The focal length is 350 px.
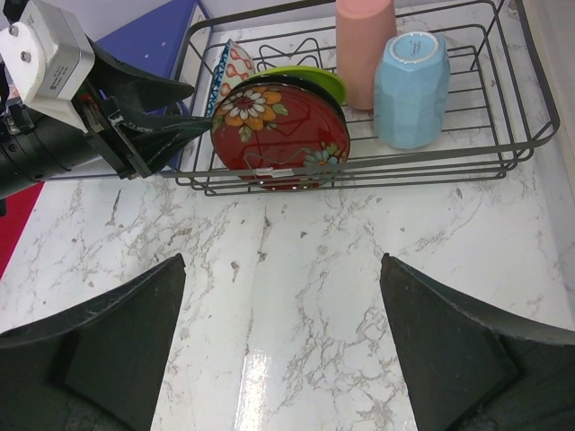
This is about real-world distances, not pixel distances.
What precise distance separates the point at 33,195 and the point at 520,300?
713mm

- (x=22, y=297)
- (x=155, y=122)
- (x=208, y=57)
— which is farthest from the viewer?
(x=208, y=57)

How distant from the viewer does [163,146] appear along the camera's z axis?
0.328 metres

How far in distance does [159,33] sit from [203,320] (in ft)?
1.539

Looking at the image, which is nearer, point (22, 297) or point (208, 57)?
point (22, 297)

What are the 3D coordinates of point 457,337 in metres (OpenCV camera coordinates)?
(0.041, 0.029, 0.083)

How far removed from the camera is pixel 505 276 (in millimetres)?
364

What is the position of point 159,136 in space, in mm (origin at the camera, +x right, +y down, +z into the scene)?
(-114, -72, 314)

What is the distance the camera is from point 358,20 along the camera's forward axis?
14.45 inches

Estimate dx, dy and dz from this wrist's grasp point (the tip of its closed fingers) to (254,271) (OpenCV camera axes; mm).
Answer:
(-37, 47, 285)

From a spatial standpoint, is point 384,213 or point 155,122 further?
point 384,213

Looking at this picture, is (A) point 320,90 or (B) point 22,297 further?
(B) point 22,297

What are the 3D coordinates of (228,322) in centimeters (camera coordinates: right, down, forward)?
(-6.8, 12.6, 41.4)

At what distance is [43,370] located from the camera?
0.063 m

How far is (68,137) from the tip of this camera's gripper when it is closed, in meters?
0.222

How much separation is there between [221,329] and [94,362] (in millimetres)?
349

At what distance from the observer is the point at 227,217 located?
18.70 inches

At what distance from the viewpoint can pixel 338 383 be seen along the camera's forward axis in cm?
35.9

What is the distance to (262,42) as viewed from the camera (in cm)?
60.9

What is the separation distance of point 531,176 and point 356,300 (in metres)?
0.248

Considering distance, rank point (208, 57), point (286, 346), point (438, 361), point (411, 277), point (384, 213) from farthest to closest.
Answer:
point (208, 57) > point (384, 213) > point (286, 346) > point (411, 277) > point (438, 361)

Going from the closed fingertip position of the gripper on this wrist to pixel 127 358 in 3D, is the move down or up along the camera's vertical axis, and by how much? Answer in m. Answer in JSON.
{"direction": "down", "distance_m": 0.018}

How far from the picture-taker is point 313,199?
1.497 feet

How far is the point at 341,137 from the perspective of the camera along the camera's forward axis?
38.4 cm

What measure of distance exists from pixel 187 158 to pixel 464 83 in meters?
0.407

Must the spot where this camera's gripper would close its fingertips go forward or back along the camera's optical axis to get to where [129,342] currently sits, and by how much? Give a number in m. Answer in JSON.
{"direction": "back", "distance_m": 0.052}

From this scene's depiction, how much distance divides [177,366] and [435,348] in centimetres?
38.0
